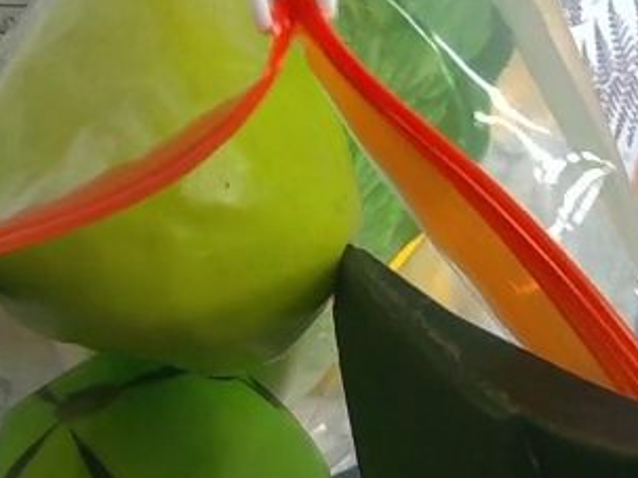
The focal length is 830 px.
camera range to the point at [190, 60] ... 12.3 centimetres
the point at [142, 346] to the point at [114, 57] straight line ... 4.5 centimetres
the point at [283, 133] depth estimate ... 13.0 centimetres
